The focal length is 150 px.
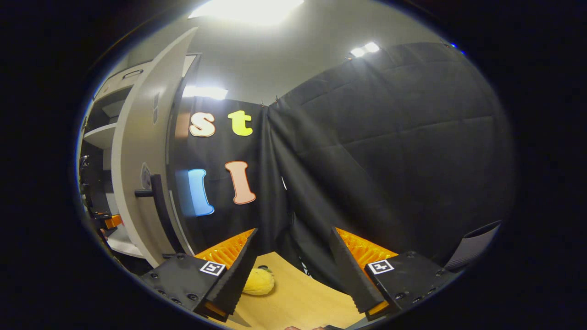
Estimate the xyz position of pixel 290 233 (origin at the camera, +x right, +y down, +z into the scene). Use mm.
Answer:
(-33, 557, 1009)

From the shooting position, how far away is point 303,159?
0.923 meters

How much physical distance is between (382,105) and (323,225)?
0.809m

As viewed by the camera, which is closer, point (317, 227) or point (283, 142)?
point (317, 227)

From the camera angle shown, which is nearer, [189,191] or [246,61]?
[189,191]

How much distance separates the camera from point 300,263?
3.055 feet

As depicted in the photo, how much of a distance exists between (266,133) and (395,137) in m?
0.965

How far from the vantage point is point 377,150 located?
0.595m

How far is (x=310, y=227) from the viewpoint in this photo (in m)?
0.892

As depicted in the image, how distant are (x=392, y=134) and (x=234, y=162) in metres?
0.929

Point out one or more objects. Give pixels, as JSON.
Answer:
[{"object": "wooden table", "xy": [298, 303]}, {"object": "yellow plush", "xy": [258, 281]}]

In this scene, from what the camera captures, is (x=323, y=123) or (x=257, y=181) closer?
(x=323, y=123)

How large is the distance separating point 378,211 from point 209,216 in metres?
0.888

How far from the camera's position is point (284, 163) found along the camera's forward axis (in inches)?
41.36

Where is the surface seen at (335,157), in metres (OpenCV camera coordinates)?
(0.220, -0.067, 0.751)

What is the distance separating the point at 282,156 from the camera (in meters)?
1.063

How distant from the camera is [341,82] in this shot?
0.703 m

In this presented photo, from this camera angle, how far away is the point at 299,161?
3.188 ft
